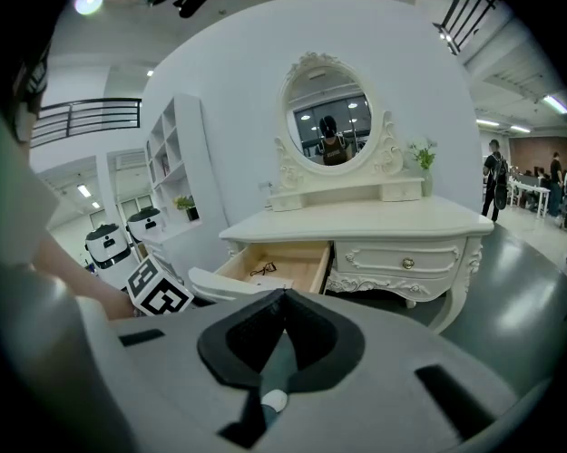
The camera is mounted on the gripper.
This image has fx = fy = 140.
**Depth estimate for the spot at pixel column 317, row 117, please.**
59.9 cm

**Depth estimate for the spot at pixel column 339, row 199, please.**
66.2 cm

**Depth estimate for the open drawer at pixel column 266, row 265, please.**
51.7 cm

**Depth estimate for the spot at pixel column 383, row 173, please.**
53.9 cm

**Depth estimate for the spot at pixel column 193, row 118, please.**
84.9 cm

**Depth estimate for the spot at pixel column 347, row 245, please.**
36.7 cm

